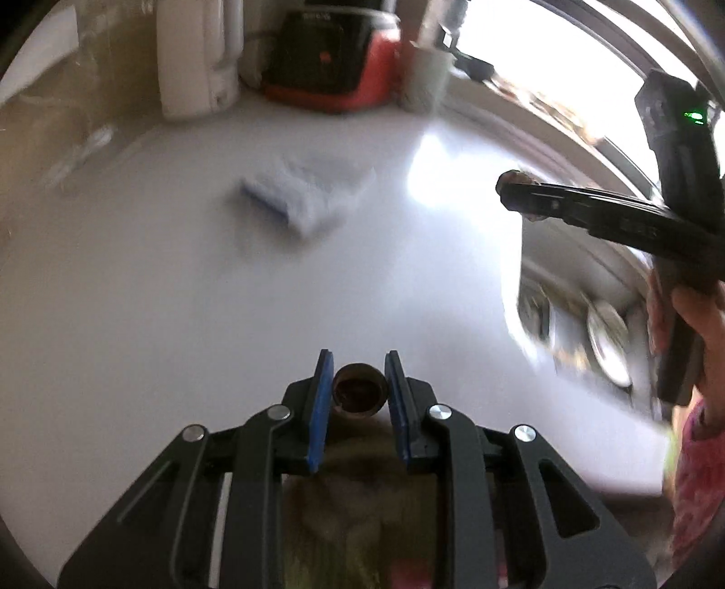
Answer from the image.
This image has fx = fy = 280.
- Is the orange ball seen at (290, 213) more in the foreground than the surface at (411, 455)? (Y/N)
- no orange ball in view
